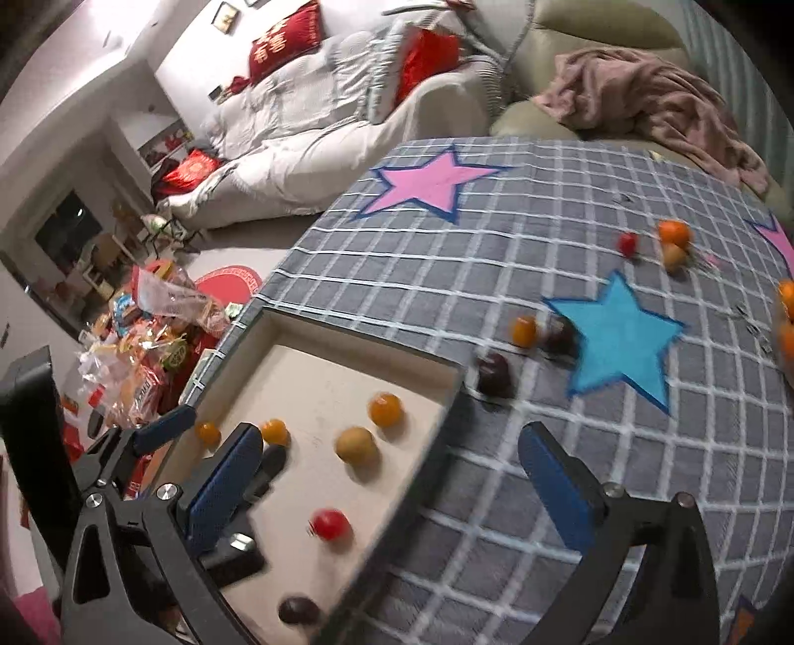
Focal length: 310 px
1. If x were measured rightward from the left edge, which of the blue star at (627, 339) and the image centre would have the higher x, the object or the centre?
the object
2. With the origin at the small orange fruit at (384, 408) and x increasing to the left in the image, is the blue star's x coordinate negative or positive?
negative
